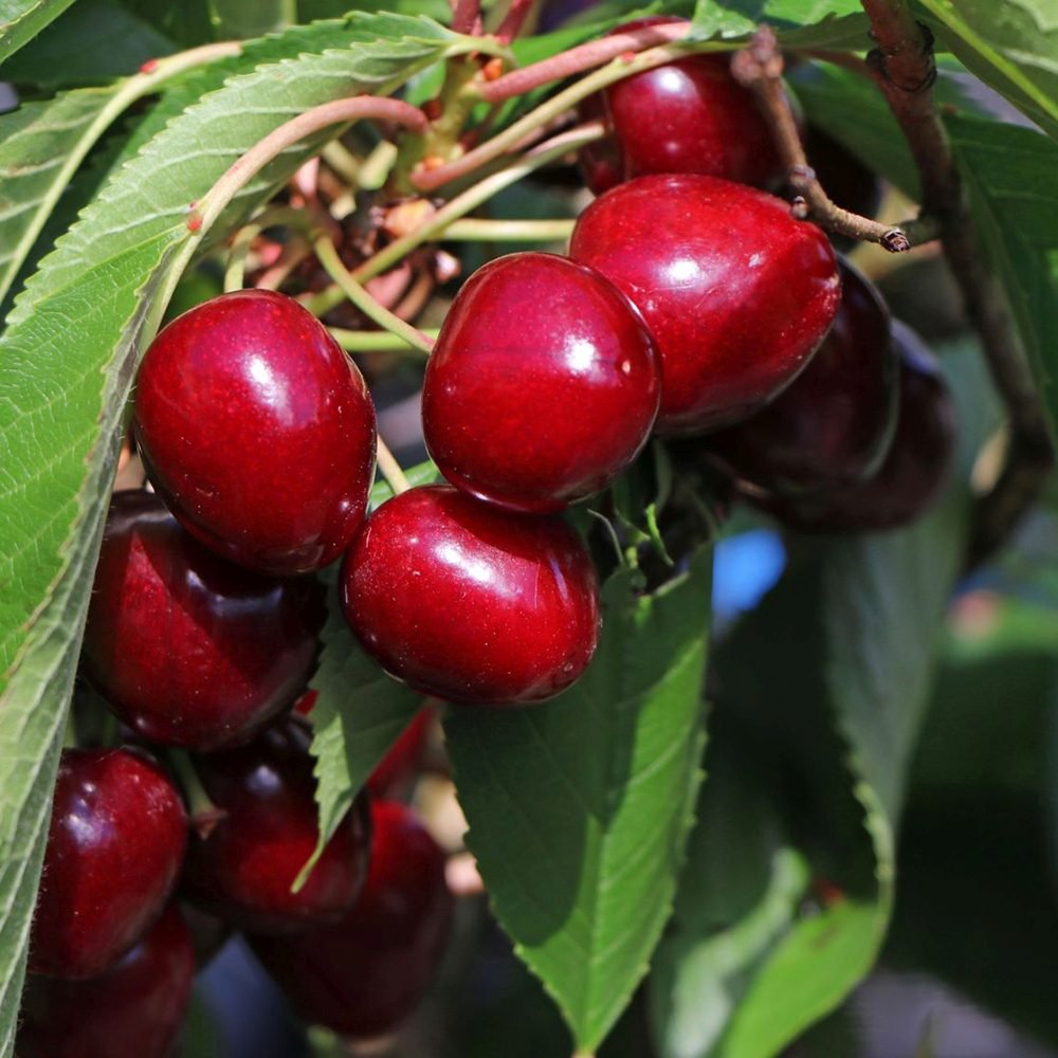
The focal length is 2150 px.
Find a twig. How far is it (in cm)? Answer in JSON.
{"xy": [799, 169], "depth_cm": 17.6}
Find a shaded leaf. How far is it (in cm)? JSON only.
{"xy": [594, 799], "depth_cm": 19.9}
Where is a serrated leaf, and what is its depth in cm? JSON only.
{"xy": [832, 755], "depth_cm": 27.4}
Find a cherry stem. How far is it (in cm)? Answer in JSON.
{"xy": [461, 208], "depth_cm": 19.4}
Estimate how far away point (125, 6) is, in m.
0.211
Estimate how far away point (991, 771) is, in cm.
30.6
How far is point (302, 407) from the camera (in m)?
0.166
